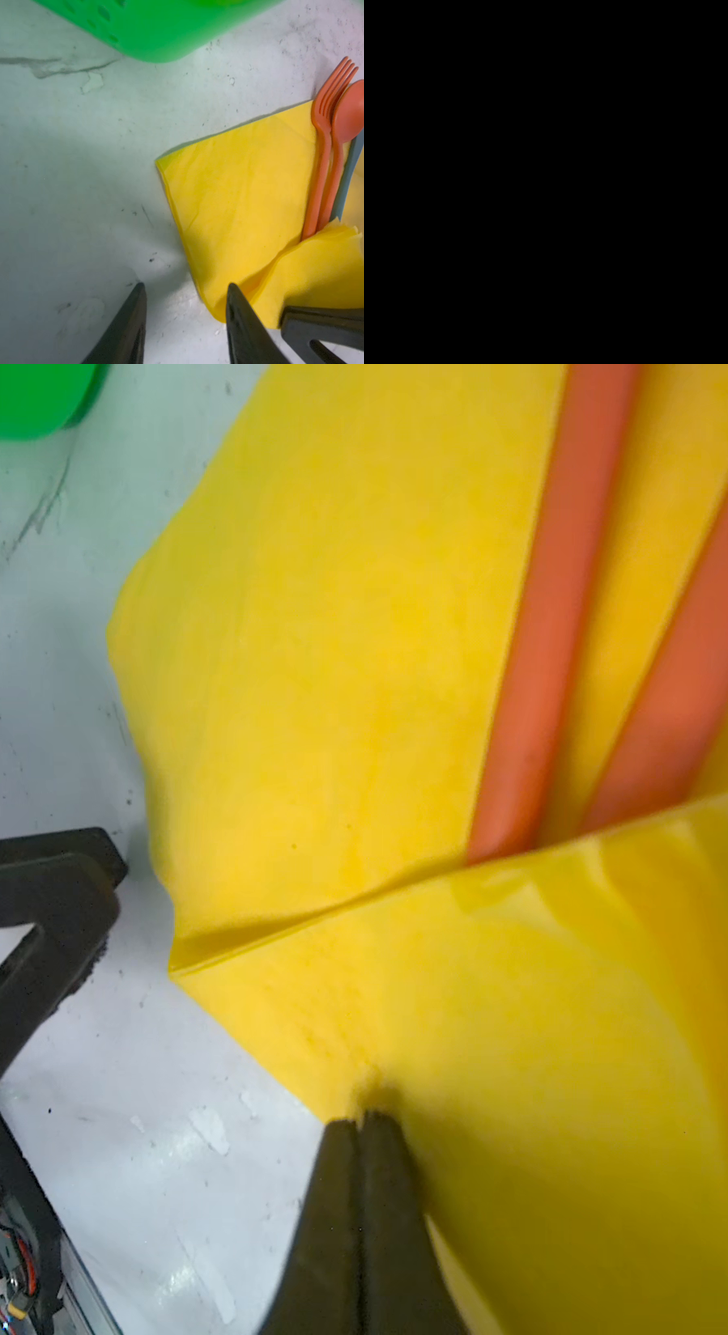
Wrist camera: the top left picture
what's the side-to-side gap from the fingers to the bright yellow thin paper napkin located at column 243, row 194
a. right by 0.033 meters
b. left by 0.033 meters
a. right by 0.033 meters
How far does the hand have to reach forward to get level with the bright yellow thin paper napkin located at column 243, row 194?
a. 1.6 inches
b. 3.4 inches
a. 1.6 inches
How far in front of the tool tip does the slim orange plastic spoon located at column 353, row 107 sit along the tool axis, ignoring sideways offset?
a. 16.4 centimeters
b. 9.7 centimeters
b. 9.7 centimeters
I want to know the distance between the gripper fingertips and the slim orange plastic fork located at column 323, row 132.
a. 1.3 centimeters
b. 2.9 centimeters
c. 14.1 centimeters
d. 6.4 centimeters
c. 14.1 centimeters
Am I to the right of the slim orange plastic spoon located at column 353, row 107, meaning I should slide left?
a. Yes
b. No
b. No
